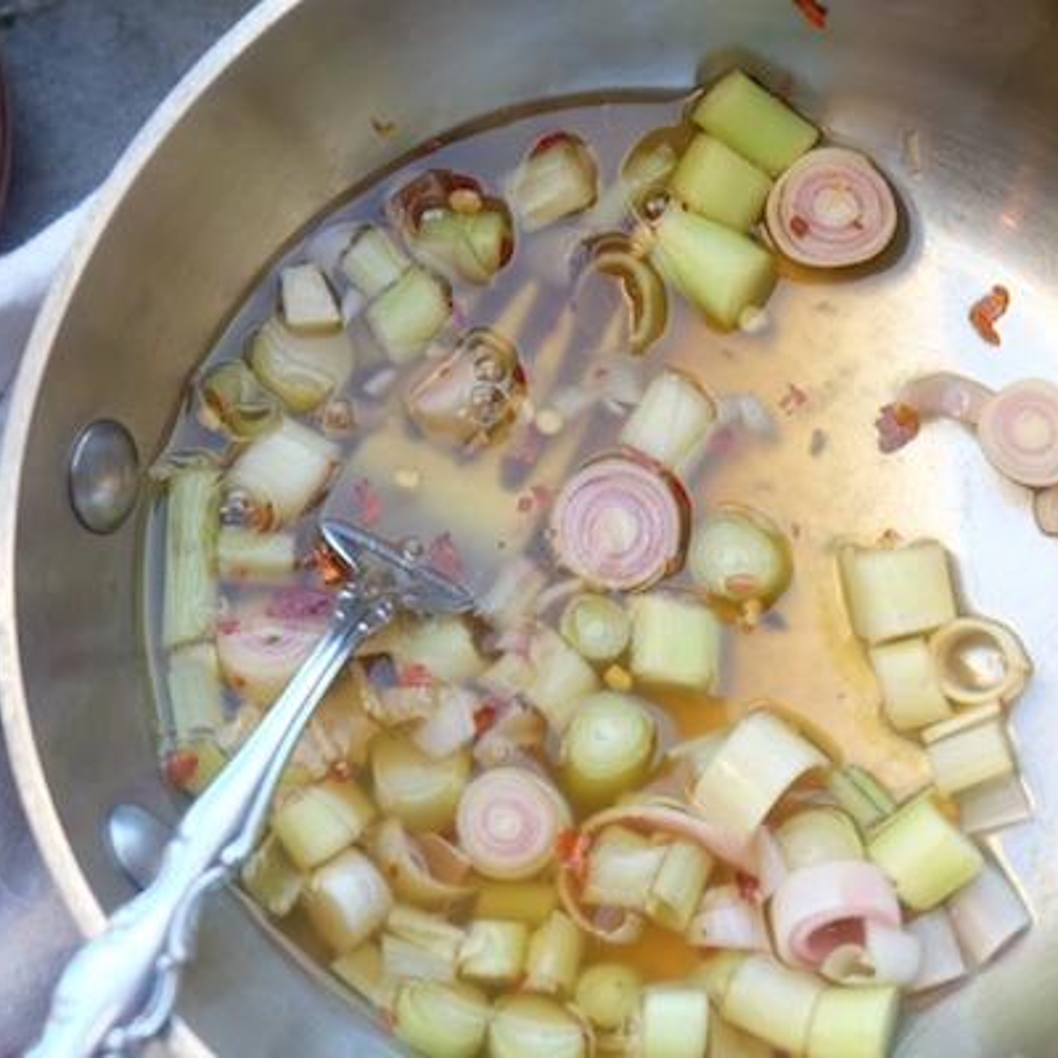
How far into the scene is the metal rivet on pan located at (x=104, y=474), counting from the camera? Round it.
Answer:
About 34 centimetres
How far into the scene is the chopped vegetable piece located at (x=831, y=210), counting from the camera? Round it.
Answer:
About 36 centimetres
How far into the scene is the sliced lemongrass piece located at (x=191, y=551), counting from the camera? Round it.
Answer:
About 35 centimetres
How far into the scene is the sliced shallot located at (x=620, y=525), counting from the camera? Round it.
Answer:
About 35 centimetres
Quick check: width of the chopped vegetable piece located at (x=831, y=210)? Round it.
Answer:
About 2 centimetres
